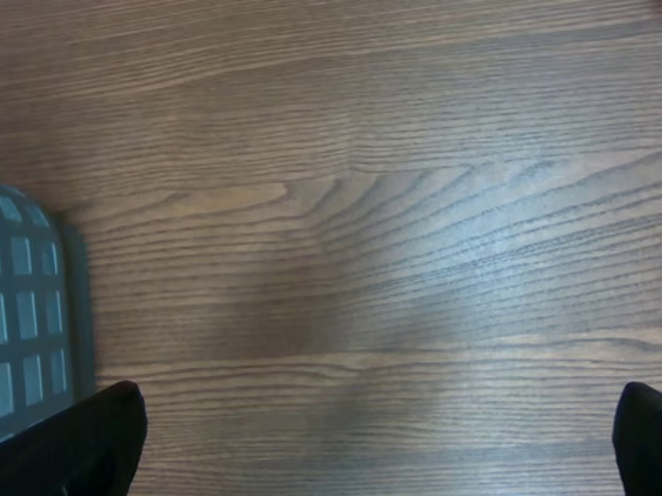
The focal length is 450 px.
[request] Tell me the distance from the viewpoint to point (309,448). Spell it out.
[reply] Three hundred eleven millimetres.
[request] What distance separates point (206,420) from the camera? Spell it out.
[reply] Three hundred twenty-four millimetres.
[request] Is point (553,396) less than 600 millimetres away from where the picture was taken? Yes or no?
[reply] Yes.
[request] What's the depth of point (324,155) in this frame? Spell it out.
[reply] Three hundred twenty-three millimetres.
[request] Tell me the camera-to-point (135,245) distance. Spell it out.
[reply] Three hundred forty-two millimetres.
